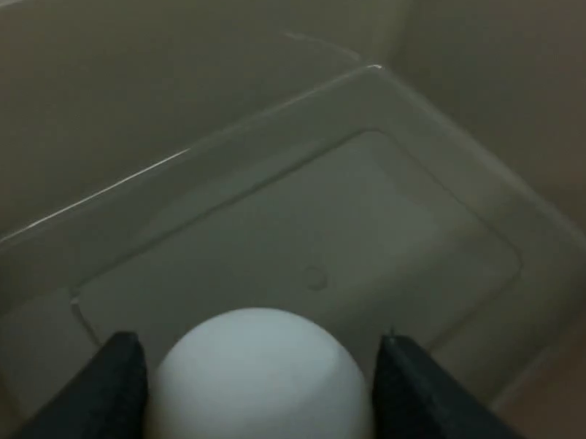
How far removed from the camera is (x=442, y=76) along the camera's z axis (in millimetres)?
348

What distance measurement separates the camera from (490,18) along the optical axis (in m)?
0.32

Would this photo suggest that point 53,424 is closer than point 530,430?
Yes

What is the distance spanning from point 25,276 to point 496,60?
236 mm

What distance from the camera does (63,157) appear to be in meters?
0.25

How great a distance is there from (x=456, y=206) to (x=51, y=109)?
19.7 cm

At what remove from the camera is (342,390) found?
10.8 centimetres

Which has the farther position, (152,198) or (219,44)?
(152,198)

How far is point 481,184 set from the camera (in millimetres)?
342

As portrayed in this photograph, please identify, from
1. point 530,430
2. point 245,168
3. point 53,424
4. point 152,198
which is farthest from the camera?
point 245,168

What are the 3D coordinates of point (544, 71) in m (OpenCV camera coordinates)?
(0.114, -0.068, 0.310)

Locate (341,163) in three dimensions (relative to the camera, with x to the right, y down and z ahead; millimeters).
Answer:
(24, -28, 331)

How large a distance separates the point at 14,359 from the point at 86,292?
0.121ft

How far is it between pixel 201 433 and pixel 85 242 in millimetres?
187

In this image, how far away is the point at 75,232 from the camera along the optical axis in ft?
0.89

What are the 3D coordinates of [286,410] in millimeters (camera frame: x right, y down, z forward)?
(-1, 29, 101)

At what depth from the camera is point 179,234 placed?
0.930ft

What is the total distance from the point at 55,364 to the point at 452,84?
0.23m

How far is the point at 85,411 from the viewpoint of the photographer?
86mm

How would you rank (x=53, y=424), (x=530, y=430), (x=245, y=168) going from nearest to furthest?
(x=53, y=424) < (x=530, y=430) < (x=245, y=168)

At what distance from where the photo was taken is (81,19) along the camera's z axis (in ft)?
0.71

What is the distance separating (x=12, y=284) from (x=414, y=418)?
0.661ft

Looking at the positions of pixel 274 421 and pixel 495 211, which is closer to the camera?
pixel 274 421
